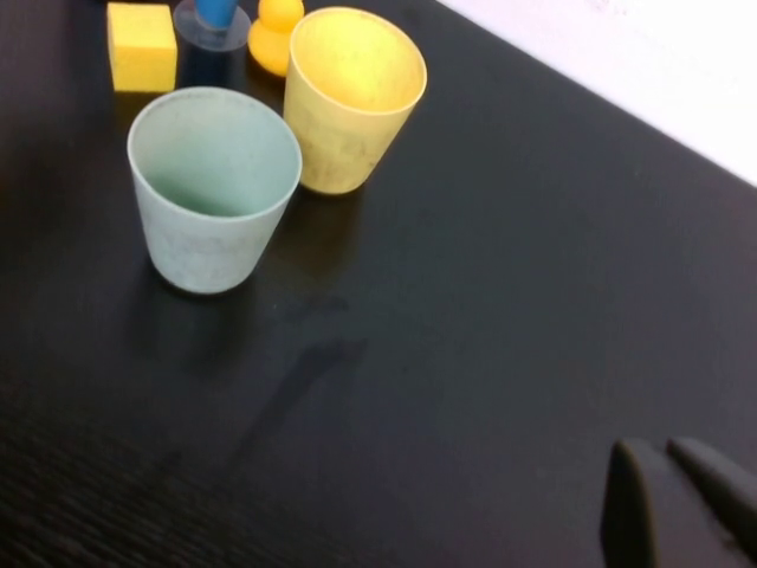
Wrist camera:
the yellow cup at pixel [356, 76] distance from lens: 49.0 centimeters
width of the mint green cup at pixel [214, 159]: 8.6 centimeters
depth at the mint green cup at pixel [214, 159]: 42.1 centimeters
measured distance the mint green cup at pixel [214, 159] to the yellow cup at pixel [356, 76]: 12.8 centimeters
